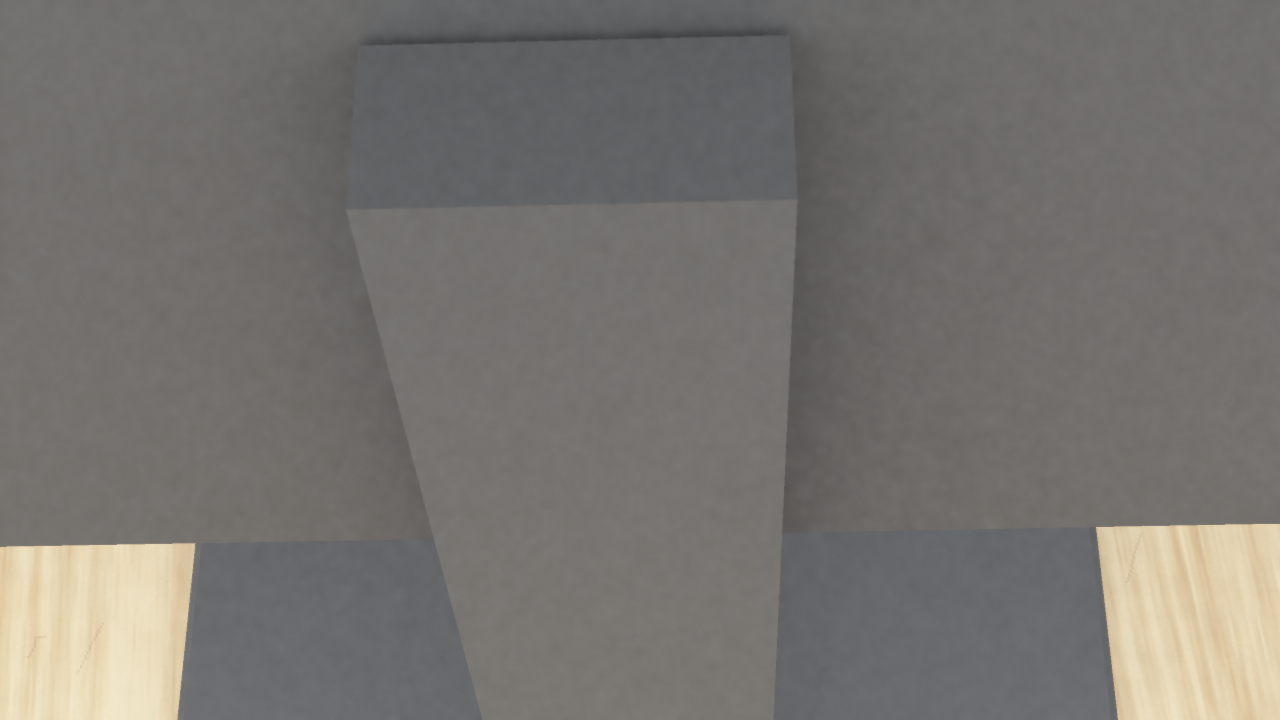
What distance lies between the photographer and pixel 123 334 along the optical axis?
1.165 ft

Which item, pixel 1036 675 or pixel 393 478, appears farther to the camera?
pixel 1036 675

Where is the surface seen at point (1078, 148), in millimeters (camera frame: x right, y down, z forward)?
(60, -29, 312)

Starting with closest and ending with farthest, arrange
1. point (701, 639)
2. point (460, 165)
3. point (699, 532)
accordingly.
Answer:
point (460, 165), point (699, 532), point (701, 639)

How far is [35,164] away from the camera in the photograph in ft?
1.031

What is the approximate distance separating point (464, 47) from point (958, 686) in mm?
284

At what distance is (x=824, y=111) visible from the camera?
30.4 centimetres

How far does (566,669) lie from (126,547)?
7.73 inches

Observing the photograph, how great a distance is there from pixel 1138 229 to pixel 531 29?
0.098 m

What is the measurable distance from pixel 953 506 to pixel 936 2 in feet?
0.478

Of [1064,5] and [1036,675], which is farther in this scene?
[1036,675]

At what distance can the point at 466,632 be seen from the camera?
0.392m

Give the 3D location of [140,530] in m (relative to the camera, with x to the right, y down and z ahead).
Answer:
(-0.092, 0.031, 0.417)

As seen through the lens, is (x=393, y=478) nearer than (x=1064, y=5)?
No

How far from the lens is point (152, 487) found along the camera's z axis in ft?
1.318

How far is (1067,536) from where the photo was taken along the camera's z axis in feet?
1.795

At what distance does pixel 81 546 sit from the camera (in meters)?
0.566

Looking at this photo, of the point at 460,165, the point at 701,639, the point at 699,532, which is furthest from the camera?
the point at 701,639

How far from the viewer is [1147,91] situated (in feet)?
0.986

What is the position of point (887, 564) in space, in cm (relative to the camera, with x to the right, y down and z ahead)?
(6.0, 4.9, 54.5)

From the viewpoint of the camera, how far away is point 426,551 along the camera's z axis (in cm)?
55.1

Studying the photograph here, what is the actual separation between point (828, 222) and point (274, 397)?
0.334 ft
